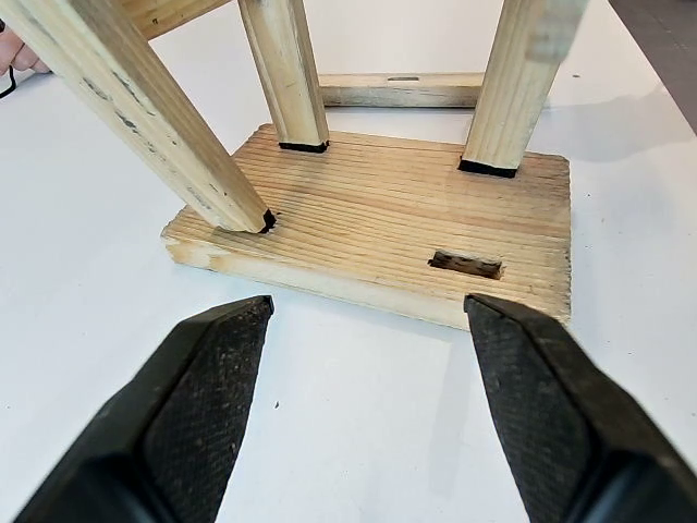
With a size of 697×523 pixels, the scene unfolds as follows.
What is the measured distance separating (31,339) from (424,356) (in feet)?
0.781

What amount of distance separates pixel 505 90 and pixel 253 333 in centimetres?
18.4

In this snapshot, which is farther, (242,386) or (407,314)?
(407,314)

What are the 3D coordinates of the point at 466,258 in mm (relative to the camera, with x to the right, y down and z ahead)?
(58, -13, 175)

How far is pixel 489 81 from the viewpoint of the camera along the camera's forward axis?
0.596 feet

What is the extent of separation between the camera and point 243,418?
81 millimetres

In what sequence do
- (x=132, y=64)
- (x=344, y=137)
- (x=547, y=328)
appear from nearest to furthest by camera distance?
(x=547, y=328) < (x=132, y=64) < (x=344, y=137)

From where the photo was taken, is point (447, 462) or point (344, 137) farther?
point (344, 137)

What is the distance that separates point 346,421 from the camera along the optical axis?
6.15 inches

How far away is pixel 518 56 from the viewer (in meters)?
0.166

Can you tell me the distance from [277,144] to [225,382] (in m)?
0.228

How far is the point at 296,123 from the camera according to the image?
9.18 inches

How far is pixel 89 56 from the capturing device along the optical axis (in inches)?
4.48

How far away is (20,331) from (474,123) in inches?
12.20

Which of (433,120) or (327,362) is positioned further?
(433,120)

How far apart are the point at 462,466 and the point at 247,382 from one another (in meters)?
0.108

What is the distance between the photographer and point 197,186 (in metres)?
0.166

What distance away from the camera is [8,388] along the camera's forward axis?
0.599 feet

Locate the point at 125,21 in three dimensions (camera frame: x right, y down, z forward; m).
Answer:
(-0.084, -0.094, 0.118)

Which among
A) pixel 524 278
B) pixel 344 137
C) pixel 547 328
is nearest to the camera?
pixel 547 328

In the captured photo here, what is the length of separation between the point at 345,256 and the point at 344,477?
10.6 centimetres

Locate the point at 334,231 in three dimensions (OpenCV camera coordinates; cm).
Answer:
(-1.4, -3.0, 19.5)

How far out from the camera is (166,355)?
0.063 meters
